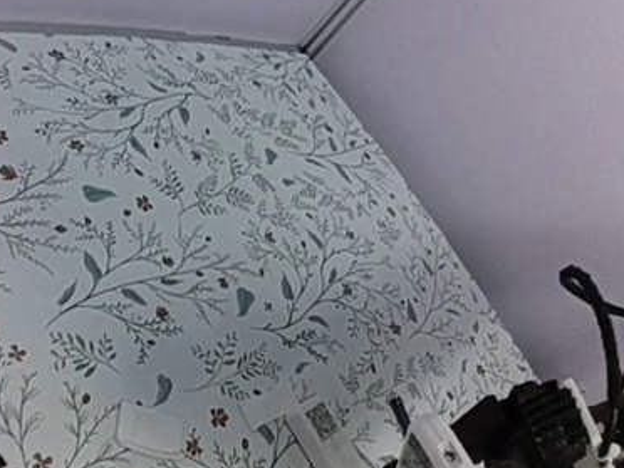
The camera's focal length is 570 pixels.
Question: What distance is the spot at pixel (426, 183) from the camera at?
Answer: 92.3 cm

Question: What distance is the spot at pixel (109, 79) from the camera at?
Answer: 56.0 cm

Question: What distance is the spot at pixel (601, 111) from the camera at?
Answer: 75.4 cm

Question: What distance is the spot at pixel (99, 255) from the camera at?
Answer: 42.8 cm

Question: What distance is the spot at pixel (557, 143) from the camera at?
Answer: 79.8 cm

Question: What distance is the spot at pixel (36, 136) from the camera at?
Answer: 44.9 cm

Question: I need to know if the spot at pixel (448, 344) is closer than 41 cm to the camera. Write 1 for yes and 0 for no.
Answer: 0

